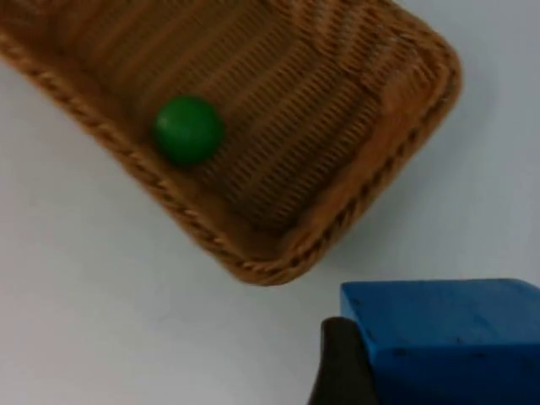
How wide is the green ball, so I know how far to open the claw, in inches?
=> A grasp on the green ball requires a jaw opening of about 1.7 inches.
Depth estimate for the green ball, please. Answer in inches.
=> The depth of the green ball is 12.6 inches.
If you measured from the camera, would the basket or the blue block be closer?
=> Depth-wise, of the basket and the blue block, the nearer is the blue block.
